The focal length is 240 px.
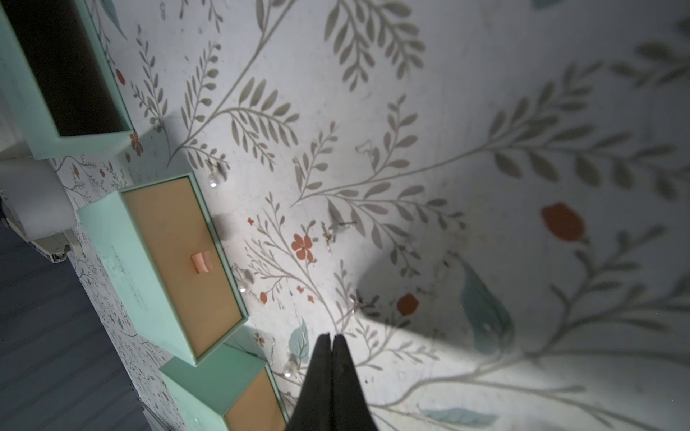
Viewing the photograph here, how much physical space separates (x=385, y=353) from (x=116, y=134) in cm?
19.2

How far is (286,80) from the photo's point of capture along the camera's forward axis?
3.30 inches

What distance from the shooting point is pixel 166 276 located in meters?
0.119

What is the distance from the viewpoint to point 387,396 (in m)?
0.108

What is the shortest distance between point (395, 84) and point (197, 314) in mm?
138

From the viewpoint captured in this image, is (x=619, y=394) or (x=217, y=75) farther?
(x=217, y=75)

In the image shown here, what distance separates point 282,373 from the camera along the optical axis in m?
0.155

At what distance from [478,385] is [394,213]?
2.45 inches

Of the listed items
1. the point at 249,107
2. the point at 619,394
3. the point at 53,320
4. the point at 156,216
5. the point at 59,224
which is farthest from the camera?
the point at 53,320

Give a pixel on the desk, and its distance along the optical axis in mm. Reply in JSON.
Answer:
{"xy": [486, 130], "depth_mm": 59}

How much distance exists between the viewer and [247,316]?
15.4 centimetres

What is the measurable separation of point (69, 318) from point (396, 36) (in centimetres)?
80.0

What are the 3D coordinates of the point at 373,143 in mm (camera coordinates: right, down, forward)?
(12, -20, 75)

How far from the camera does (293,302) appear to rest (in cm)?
12.4

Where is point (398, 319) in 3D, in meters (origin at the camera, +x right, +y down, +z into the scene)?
(0.024, 0.038, 0.091)

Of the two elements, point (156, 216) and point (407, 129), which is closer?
point (407, 129)

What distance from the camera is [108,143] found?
171mm

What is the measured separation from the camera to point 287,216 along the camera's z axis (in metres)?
0.106
